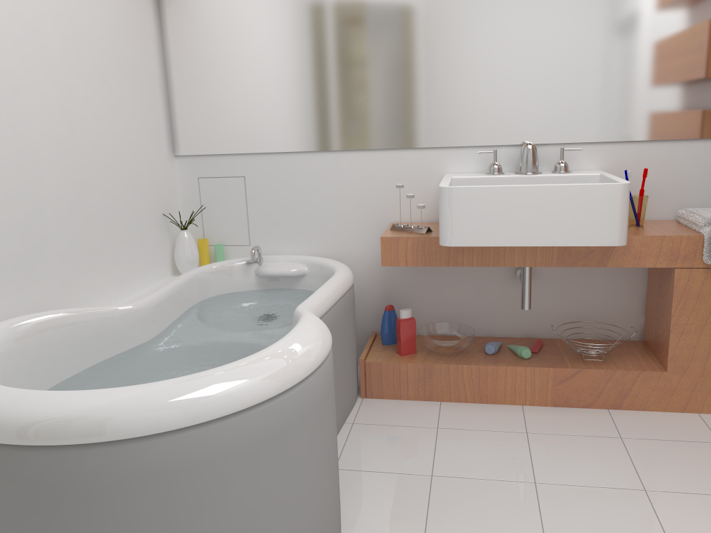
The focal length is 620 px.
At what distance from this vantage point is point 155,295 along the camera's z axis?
7.51ft

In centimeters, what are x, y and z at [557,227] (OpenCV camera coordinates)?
(71, -14, 216)

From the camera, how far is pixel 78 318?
195 centimetres

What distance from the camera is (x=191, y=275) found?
2.60 meters

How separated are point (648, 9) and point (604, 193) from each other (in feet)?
2.91

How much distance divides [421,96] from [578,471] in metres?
1.61

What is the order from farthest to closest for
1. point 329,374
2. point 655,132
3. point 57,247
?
point 655,132 > point 57,247 > point 329,374

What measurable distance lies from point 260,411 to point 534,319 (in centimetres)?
180

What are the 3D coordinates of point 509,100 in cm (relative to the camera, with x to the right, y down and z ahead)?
(65, -70, 260)

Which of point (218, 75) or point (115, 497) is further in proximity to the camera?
point (218, 75)

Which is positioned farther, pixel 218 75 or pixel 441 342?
pixel 218 75

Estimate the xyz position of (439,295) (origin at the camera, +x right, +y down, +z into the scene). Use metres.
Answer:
(0.39, 0.13, 2.86)

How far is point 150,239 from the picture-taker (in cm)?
272

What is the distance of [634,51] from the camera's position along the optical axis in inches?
97.3

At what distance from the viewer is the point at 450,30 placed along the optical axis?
258 centimetres

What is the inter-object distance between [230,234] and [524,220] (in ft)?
4.76

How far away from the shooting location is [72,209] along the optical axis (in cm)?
219

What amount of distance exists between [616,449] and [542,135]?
1283 millimetres

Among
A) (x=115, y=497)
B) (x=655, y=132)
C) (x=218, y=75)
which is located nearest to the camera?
(x=115, y=497)

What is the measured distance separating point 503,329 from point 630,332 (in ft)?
1.81

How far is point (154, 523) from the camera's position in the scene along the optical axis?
1.23m

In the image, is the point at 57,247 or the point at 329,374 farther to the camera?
the point at 57,247

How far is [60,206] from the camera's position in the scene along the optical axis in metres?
2.13
